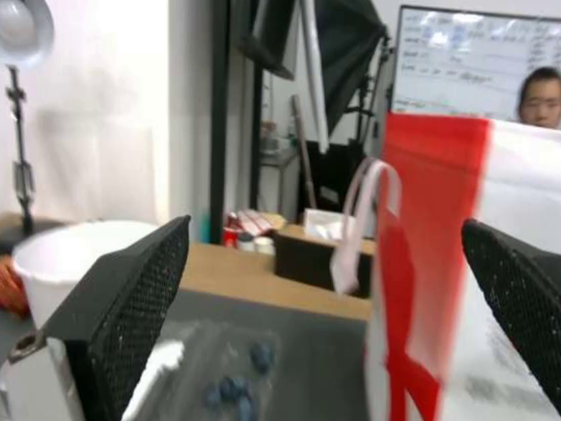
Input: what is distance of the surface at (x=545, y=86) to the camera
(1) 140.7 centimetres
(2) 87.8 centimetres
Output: (1)
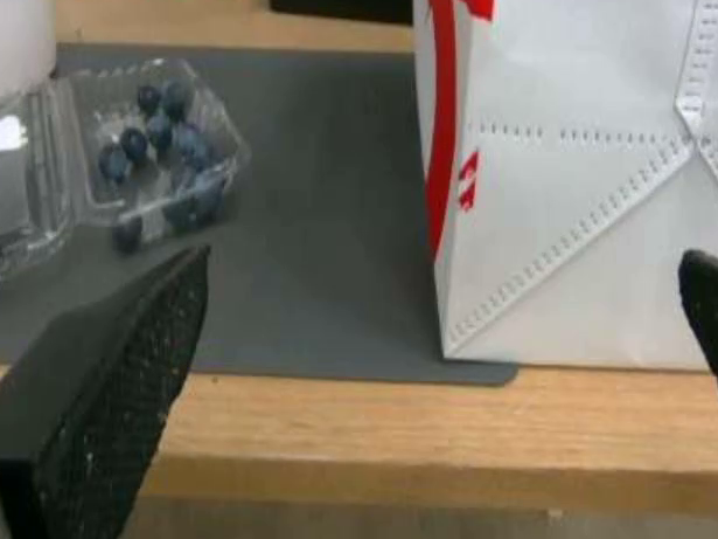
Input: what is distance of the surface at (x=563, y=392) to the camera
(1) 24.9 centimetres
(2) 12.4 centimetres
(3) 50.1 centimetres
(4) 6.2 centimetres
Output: (1)
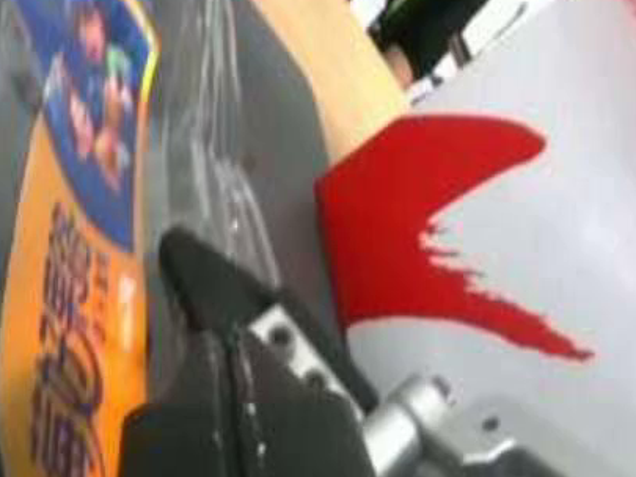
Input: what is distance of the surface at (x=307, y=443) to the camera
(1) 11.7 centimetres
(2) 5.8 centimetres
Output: (1)
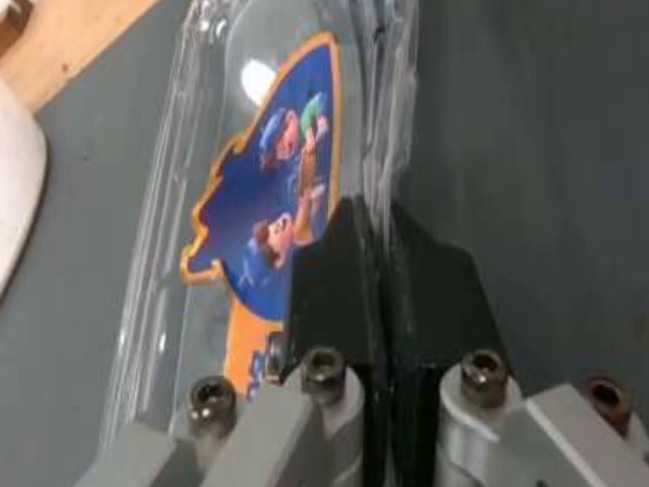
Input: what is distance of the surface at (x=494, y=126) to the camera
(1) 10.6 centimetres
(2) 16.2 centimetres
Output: (2)
